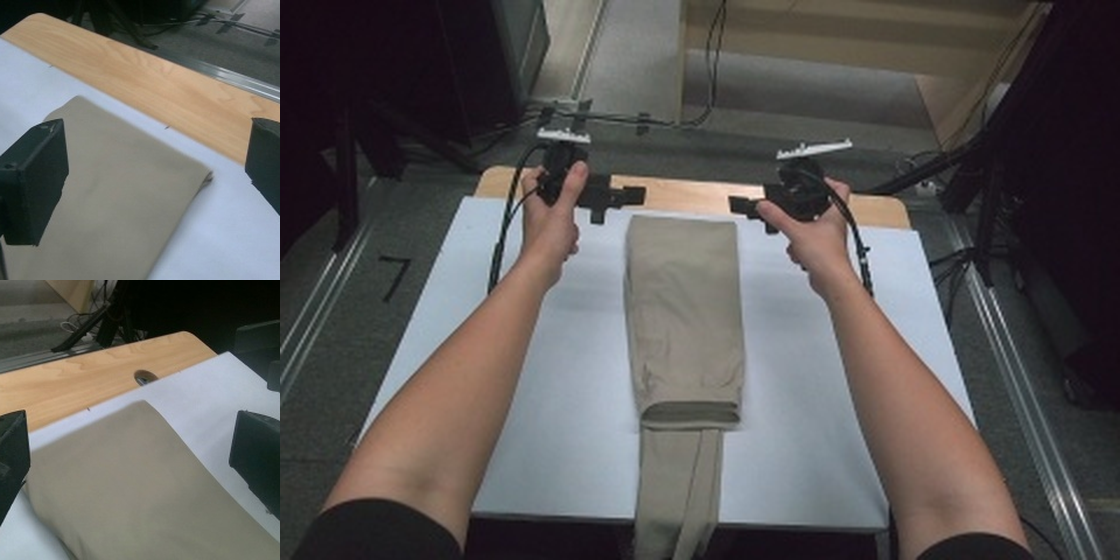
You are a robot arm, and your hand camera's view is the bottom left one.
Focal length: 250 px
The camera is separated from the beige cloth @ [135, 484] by 0.250 metres.
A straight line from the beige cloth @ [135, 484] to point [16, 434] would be 0.182 metres long.
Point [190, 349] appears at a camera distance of 0.547 metres.
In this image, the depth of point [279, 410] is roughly 0.488 metres.
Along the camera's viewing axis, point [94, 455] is 0.251 metres out.
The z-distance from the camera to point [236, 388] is 0.472 metres.
